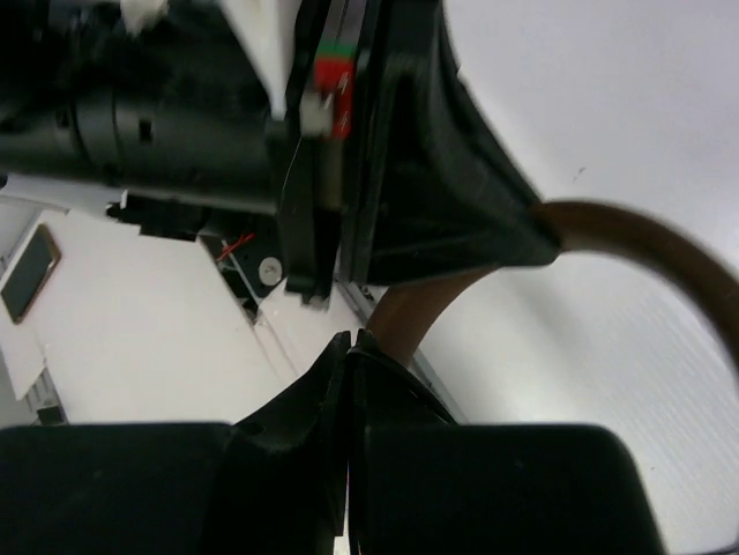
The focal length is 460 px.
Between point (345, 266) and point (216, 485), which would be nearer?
point (216, 485)

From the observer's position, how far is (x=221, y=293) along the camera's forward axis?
516 mm

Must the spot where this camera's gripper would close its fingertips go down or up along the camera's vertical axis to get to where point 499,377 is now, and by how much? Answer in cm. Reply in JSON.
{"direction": "down", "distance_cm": 5.7}

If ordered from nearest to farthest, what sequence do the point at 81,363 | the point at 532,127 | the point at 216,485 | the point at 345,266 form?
the point at 216,485 → the point at 345,266 → the point at 532,127 → the point at 81,363

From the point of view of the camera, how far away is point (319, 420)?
77mm

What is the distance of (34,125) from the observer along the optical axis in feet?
0.379

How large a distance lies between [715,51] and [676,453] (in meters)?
0.265

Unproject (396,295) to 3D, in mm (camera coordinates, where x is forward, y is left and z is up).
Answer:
(190, -10, -6)

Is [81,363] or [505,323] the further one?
[81,363]

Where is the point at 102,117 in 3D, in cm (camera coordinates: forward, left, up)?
(11.4, 6.8, 4.1)

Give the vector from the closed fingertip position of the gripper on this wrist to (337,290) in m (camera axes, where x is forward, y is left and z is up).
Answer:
(0.286, 0.027, 0.010)

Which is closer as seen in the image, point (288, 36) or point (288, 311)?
point (288, 36)

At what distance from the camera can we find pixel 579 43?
335 mm

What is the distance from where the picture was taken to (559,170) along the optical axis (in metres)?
0.340

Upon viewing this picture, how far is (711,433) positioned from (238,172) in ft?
1.082

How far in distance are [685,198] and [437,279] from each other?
0.747ft

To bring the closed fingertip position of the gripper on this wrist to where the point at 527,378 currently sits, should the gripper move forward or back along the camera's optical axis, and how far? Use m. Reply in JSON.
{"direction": "forward", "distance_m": 0.198}

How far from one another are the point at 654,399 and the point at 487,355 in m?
0.116

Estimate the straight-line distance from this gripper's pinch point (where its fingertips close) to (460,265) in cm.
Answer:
5.2

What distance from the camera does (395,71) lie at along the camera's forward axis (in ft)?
0.302

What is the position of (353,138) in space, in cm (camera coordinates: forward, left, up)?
(10.2, 0.4, 3.2)

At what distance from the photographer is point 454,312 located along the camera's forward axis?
14.90 inches

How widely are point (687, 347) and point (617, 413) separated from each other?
64 mm

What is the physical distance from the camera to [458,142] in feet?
0.428

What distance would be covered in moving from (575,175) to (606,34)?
102 millimetres

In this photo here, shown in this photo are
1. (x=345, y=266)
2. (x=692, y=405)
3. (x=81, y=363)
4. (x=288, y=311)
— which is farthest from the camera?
(x=81, y=363)

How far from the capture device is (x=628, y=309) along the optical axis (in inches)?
12.41
